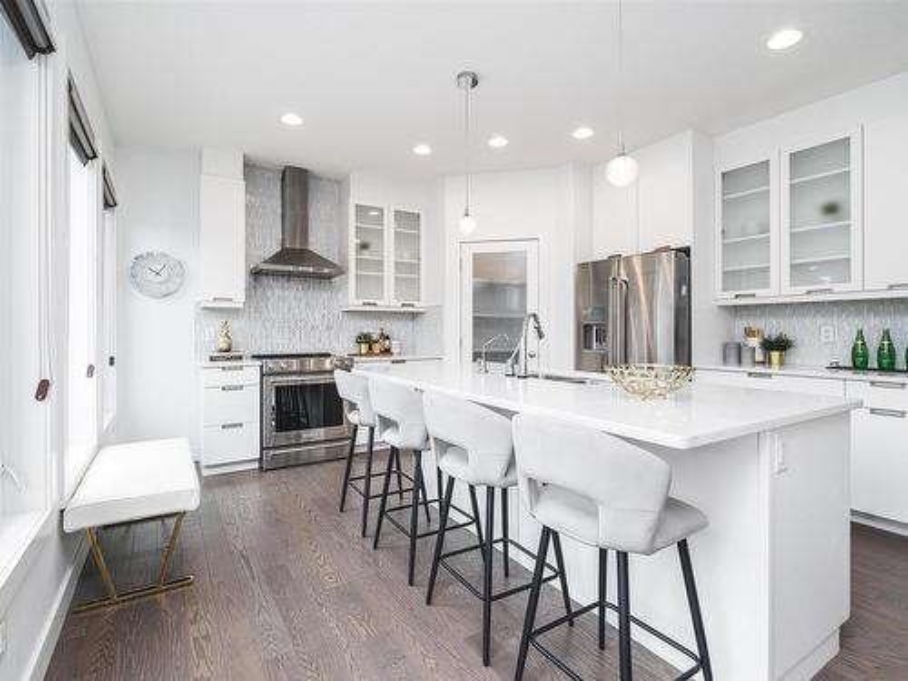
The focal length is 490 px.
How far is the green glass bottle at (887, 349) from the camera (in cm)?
319.3
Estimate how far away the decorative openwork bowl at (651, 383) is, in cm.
183.9
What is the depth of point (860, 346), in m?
3.303
